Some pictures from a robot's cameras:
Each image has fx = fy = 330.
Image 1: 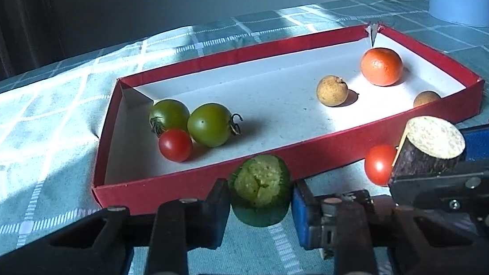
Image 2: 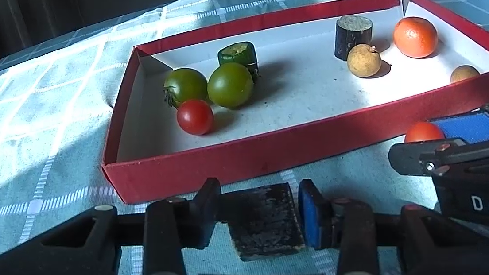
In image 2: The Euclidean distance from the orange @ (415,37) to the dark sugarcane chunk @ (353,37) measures 5.9 centimetres.
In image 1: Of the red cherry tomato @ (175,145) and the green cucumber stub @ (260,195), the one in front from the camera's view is the green cucumber stub.
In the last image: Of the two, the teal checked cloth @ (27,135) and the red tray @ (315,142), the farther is the teal checked cloth.
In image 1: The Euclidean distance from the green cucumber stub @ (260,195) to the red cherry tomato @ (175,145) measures 11.3 centimetres.
